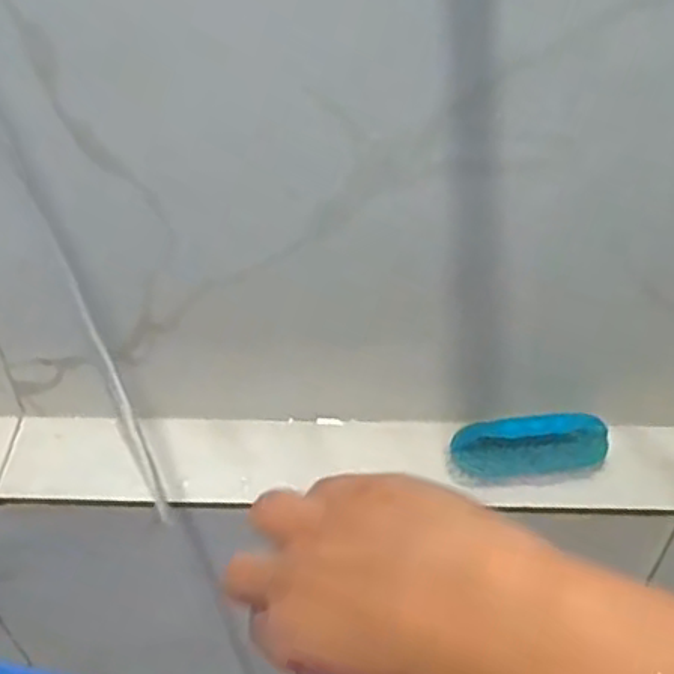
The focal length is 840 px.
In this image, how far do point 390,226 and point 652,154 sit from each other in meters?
0.170

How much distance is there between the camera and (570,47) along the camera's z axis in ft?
1.578

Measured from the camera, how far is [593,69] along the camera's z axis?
19.30 inches

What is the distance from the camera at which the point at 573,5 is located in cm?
46.5

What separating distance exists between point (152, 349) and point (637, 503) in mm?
387

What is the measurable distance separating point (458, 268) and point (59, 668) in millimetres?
528

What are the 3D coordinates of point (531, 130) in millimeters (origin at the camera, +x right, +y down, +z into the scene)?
(118, -125, 514)

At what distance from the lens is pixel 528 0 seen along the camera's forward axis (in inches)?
18.31

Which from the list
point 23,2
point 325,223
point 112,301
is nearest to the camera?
point 23,2

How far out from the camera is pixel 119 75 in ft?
1.722

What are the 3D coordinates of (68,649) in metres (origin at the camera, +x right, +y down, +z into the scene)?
(-0.248, 0.290, 0.773)

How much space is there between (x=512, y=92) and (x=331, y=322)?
248mm

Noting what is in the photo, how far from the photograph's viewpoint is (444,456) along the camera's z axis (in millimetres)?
649

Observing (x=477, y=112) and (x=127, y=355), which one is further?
(x=127, y=355)

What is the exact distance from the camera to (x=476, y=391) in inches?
25.89

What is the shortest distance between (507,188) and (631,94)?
91mm

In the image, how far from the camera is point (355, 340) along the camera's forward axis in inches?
27.31

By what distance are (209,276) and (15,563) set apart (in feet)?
1.019

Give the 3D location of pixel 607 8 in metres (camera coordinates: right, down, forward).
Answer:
(0.148, -0.179, 0.467)

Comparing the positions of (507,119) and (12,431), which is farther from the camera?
(12,431)

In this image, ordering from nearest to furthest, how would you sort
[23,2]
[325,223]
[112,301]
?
[23,2] < [325,223] < [112,301]

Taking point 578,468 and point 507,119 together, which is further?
point 578,468

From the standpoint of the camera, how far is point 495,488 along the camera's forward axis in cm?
63.4
